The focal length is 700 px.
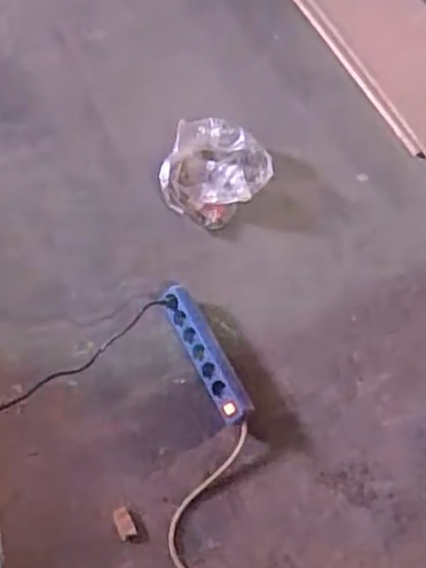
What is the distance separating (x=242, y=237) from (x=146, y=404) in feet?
1.480

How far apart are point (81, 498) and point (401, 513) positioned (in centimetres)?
59.9

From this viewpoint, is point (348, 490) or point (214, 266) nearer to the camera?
point (348, 490)

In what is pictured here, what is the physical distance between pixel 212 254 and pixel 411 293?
444 mm

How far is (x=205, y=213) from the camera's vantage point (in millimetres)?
1599

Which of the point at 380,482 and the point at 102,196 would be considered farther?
the point at 102,196

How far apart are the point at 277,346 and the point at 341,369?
0.138 m

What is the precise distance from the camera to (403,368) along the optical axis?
4.855 feet

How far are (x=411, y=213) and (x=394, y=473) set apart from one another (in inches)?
24.53

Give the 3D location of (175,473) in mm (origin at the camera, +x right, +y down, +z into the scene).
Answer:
(-72, 360, 1349)

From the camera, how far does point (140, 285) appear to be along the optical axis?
1.522 meters

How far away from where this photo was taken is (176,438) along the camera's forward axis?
1.374 metres

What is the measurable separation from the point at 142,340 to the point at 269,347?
0.269 metres

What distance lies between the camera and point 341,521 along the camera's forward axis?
4.396 feet

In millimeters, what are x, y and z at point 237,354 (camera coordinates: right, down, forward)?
(51, 147, 1483)

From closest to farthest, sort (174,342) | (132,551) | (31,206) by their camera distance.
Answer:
1. (132,551)
2. (174,342)
3. (31,206)

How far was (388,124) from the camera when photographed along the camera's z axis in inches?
69.79

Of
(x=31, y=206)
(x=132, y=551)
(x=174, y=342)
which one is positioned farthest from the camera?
(x=31, y=206)

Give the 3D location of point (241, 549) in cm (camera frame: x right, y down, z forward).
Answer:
(4.9, 47.4, 128.5)

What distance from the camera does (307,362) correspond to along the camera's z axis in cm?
146.6

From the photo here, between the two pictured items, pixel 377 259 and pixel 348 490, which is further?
pixel 377 259

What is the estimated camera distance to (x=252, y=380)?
1.447 metres

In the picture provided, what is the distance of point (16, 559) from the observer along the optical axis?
125.8 centimetres
